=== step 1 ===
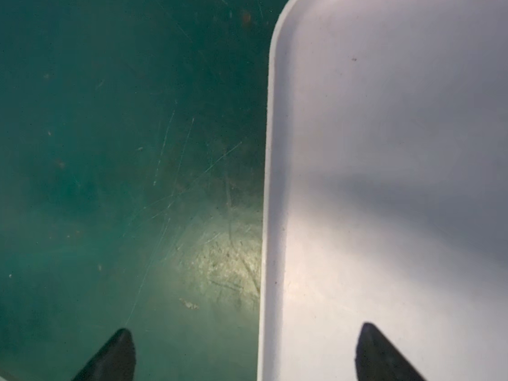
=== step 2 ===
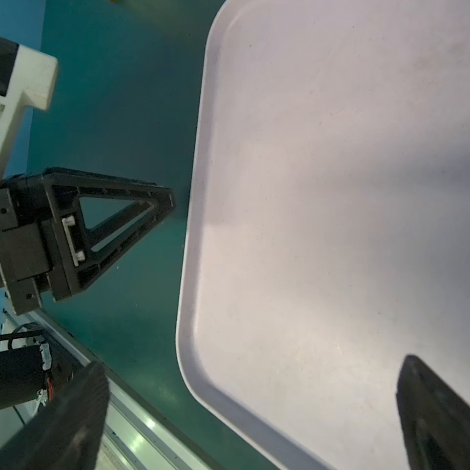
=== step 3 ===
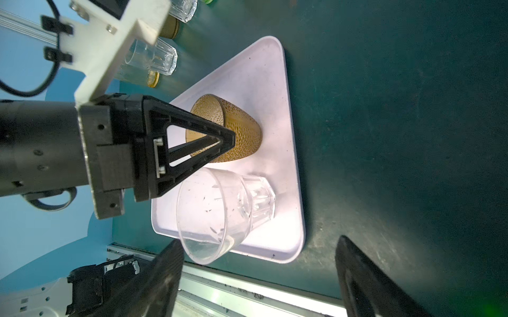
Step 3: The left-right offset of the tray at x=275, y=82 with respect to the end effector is 2.9 cm right.
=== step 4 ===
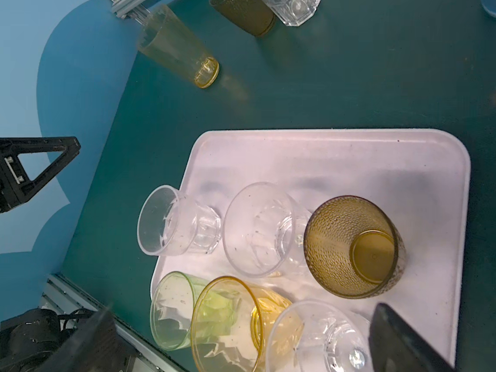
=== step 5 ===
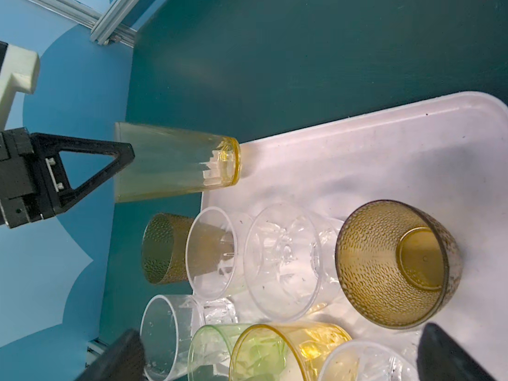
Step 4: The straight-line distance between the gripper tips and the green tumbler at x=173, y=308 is 28.0 cm.
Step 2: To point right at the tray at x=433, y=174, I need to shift 8.6 cm right and 2.6 cm up.
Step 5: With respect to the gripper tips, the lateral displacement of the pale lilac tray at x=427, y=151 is 13.5 cm right.
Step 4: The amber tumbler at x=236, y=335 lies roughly 24.7 cm from the fingertips.
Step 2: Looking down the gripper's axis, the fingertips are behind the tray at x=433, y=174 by 7.2 cm.
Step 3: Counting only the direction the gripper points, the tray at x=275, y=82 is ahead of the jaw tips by 19.1 cm.
